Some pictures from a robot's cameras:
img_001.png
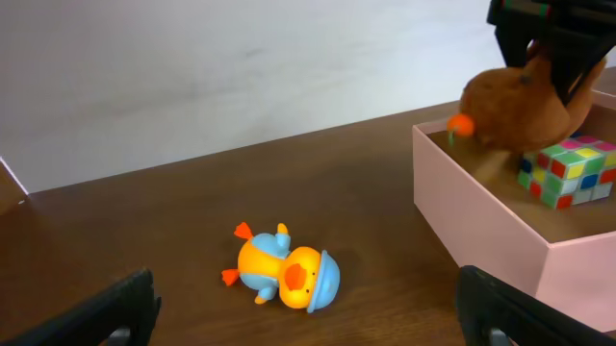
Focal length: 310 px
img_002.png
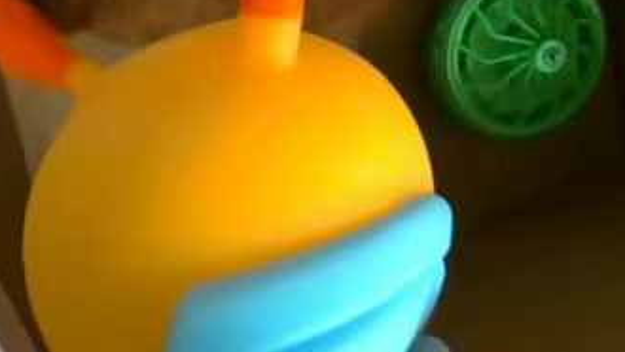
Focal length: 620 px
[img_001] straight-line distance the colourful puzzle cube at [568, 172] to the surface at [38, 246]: 680mm.
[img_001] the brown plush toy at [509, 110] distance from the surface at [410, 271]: 163mm.
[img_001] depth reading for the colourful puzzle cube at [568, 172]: 299mm.
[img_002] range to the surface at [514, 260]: 190mm.
